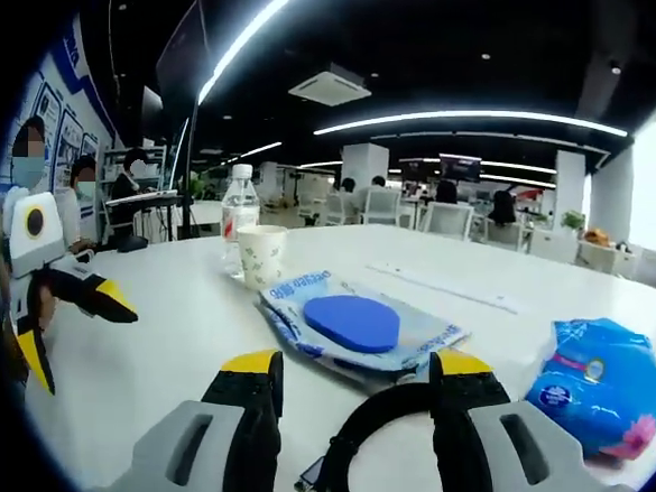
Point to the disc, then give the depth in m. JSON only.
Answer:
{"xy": [353, 322], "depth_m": 0.223}

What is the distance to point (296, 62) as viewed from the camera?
8.730 feet

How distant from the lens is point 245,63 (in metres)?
2.587

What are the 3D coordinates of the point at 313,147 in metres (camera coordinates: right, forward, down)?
(-0.384, 5.420, -2.380)

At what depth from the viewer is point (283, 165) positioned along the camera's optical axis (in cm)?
548.5

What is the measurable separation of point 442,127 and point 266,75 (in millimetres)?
3878

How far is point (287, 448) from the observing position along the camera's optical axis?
0.329ft

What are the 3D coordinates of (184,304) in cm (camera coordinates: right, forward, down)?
(-18.8, 26.3, 7.4)

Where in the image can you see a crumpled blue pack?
(599, 384)

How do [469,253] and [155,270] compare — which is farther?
[469,253]

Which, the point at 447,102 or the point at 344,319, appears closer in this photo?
the point at 344,319

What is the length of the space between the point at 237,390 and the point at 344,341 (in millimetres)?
141

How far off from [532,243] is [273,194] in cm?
518.0

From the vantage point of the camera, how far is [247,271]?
31.4 centimetres

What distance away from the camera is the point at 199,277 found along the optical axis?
1.169 feet

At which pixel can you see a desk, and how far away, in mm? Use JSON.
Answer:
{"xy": [150, 200], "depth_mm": 610}

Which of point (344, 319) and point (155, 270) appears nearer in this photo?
point (344, 319)

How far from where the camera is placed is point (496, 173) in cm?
445.5

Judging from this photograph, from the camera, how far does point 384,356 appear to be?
17.4 centimetres

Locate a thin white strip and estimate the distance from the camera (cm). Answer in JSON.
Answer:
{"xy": [447, 288], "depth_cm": 35.4}

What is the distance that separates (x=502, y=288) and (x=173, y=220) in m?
1.938
